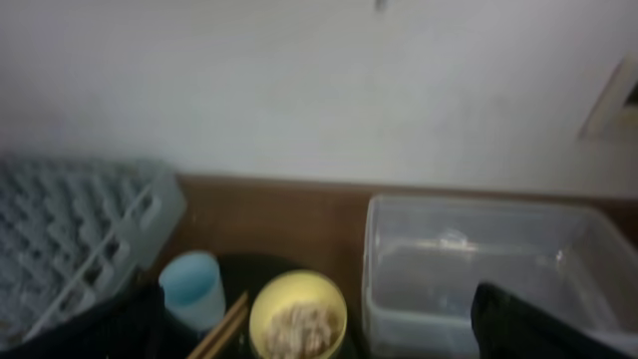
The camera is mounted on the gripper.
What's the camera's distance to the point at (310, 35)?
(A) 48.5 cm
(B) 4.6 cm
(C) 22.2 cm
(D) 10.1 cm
A
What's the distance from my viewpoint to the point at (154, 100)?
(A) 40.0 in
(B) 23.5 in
B
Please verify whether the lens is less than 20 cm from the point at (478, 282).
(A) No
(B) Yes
A
